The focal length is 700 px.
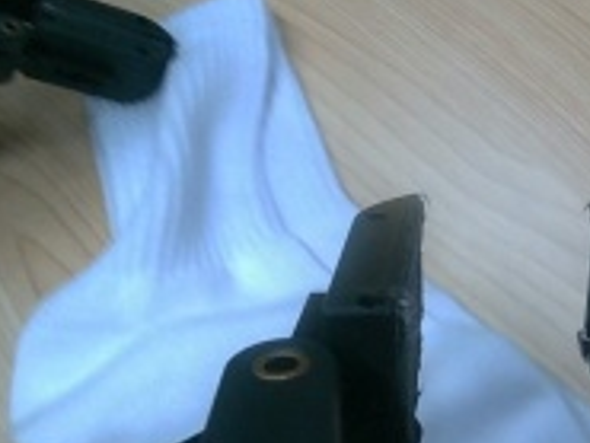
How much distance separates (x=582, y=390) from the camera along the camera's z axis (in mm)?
167

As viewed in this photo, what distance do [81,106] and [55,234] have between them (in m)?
0.053

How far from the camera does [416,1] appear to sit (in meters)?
0.253

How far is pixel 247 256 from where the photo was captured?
212 mm

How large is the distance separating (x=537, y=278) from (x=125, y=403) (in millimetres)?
116

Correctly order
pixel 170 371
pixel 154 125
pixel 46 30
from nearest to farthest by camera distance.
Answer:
pixel 170 371 < pixel 46 30 < pixel 154 125

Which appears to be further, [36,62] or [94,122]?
[94,122]

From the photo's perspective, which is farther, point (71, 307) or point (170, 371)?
point (71, 307)

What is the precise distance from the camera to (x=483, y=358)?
0.573 ft

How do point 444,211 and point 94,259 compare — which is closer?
point 444,211

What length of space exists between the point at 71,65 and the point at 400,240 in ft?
0.545

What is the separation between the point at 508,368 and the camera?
171 millimetres

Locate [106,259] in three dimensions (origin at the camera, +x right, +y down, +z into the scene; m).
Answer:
(-0.055, 0.012, 0.226)

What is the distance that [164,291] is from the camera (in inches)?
8.43

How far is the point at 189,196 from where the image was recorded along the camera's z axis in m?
0.230

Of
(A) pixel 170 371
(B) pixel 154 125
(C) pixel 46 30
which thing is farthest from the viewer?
(B) pixel 154 125

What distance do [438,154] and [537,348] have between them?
2.79 inches

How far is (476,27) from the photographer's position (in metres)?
0.239

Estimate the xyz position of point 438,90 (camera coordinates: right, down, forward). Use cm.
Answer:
(4.9, -4.4, 22.9)

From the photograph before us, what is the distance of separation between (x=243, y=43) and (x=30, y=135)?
0.082 meters

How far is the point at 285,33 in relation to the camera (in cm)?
26.2

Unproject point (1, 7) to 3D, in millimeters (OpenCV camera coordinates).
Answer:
(-85, -64, 229)

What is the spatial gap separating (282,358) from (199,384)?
12.3 cm
